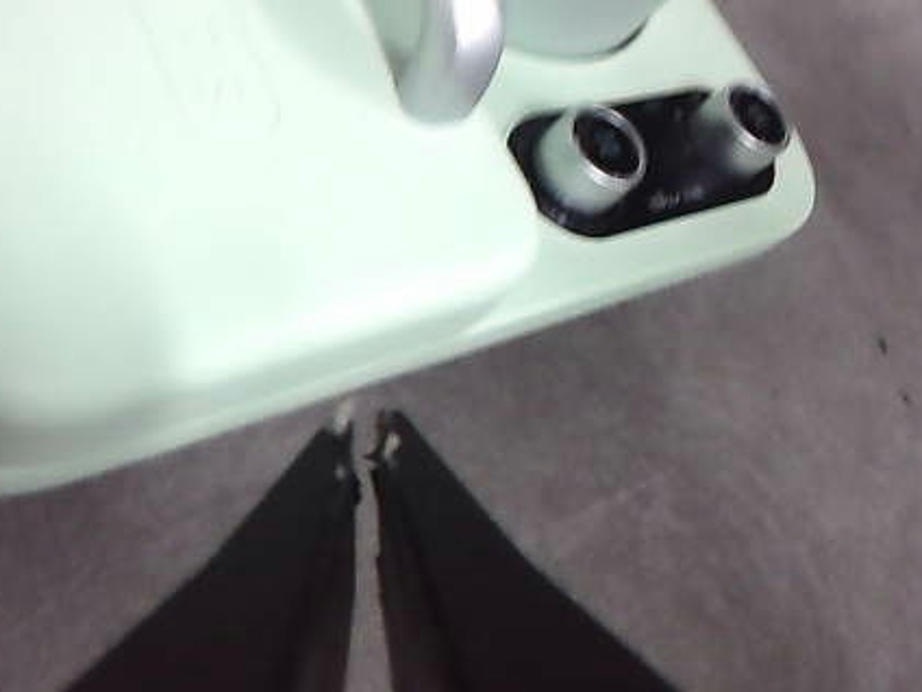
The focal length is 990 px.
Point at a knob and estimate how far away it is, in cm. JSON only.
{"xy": [594, 159], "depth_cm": 31.8}
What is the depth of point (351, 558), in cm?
10.8
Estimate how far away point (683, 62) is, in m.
0.40
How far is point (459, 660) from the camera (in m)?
0.07
